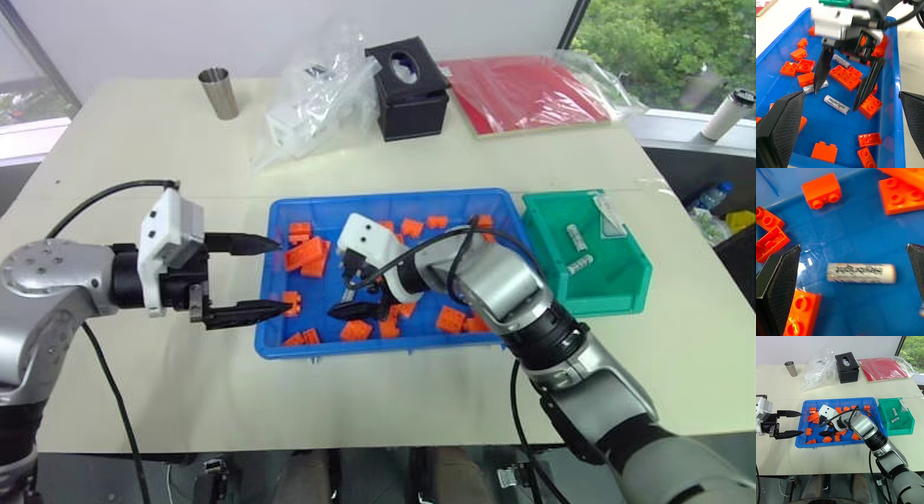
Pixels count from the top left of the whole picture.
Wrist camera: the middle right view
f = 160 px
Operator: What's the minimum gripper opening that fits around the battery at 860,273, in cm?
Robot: 1.5cm
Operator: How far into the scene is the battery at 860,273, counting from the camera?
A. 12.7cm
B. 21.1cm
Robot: A
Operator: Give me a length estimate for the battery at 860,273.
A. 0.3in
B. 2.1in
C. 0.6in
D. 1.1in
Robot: B
